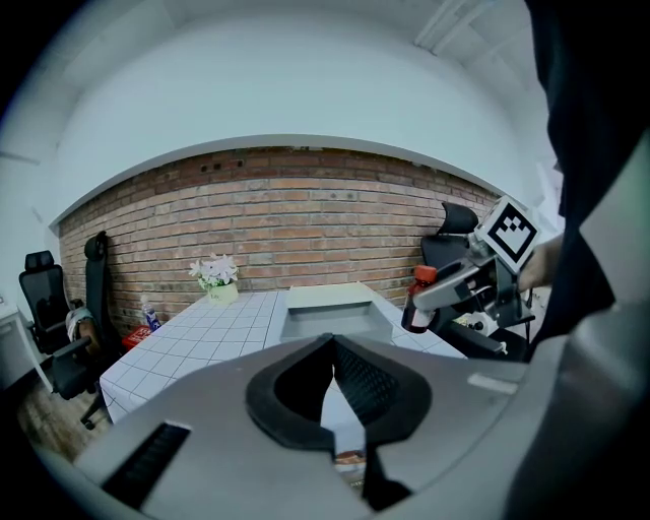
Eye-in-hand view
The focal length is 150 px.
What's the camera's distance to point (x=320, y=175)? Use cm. about 68.3 cm
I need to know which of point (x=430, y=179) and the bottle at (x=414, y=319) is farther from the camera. point (x=430, y=179)
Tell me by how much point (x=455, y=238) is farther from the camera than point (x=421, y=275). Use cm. about 58.0 cm
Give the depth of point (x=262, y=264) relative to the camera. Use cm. about 68.8 cm
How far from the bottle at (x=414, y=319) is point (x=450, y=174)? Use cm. about 119.1 cm
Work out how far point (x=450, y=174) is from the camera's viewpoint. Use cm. about 82.7 cm
